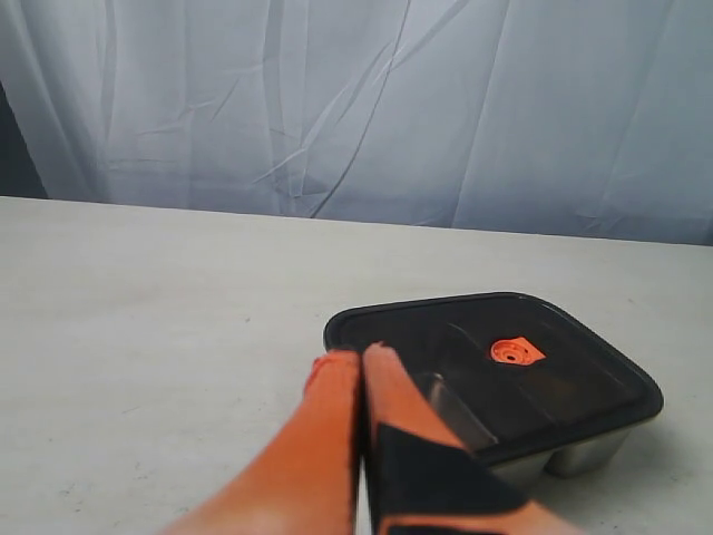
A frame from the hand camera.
Q: From the camera, how far is the steel lunch box located at (578, 455)?
A: Roughly 370 mm from the viewpoint.
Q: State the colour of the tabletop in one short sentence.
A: The tabletop is off-white.
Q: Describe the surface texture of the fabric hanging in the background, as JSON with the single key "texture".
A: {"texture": "creased"}
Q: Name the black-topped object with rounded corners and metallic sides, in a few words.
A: a lidded container
Q: The spot at pixel (378, 429) from the steel lunch box located at (578, 455), distance?
A: Roughly 340 mm in a straight line.
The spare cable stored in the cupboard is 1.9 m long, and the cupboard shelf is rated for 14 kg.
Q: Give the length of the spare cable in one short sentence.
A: The spare cable is 1.9 m long.
